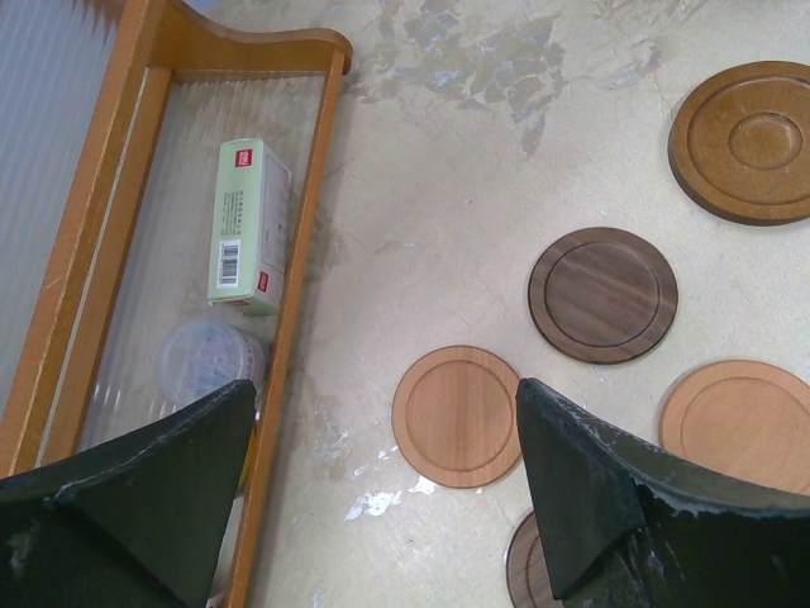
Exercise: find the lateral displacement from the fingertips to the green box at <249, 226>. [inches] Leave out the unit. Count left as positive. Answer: 3.8
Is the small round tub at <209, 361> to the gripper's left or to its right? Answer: left
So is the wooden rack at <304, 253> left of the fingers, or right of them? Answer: left
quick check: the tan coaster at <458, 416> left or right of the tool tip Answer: right
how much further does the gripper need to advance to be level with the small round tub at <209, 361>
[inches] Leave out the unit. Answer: 4.4
